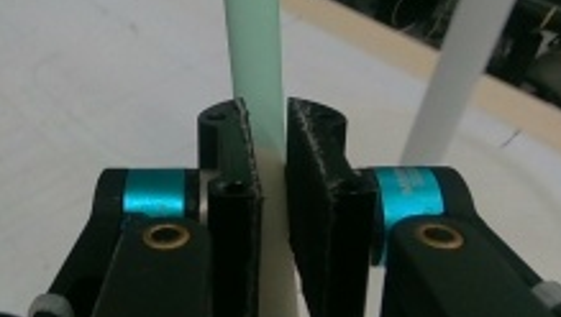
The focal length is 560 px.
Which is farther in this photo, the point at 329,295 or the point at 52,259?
the point at 52,259

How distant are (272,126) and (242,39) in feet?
0.06

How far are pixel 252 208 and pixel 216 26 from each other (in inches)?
16.22

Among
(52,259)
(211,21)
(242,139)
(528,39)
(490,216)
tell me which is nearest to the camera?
(242,139)

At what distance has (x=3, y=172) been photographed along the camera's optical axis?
0.31 metres

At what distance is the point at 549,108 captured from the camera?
17.18 inches

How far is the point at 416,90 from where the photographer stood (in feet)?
1.41

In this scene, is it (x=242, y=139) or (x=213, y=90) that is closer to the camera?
(x=242, y=139)

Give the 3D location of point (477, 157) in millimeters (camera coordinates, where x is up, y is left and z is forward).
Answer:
(1, -119, 359)

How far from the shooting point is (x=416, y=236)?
0.235ft

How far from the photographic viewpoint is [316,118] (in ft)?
0.32

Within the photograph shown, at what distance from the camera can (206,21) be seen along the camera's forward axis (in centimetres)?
47.3

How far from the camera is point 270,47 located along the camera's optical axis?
0.11 metres

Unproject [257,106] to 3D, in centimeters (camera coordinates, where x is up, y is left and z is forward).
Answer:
(1.0, 0.4, 10.1)

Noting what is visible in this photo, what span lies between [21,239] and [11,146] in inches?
2.97

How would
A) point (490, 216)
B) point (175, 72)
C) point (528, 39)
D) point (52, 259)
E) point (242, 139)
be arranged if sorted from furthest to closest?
1. point (528, 39)
2. point (175, 72)
3. point (490, 216)
4. point (52, 259)
5. point (242, 139)

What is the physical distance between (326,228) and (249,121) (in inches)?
1.15

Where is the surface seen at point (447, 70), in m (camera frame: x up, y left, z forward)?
(0.038, -0.070, 0.247)

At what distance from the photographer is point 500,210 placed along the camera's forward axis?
326mm

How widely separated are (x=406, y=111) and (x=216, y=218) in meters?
0.33

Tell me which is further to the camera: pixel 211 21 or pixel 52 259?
pixel 211 21

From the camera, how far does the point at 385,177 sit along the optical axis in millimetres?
87

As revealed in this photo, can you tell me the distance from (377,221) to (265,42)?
44mm
